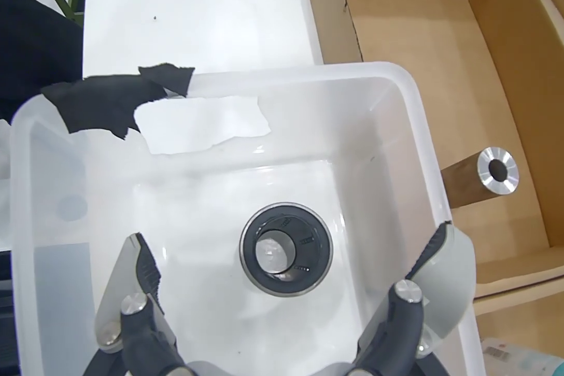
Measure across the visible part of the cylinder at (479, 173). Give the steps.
True span ≈ 3.5 cm
Opposite edges: (474, 154), (487, 199)
Span in pixels = √((487 − 474)² + (199 − 154)²) = 47 px
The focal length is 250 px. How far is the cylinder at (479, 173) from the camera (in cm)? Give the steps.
Distance from the camera = focal length × true span / span in pixels = 250 × 3.5 / 47 = 18.6 cm
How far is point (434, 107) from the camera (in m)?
0.24
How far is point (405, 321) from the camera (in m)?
0.07
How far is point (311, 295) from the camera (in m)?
0.20
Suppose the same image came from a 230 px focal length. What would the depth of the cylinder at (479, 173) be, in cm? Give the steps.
Distance from the camera = focal length × true span / span in pixels = 230 × 3.5 / 47 = 17.1 cm
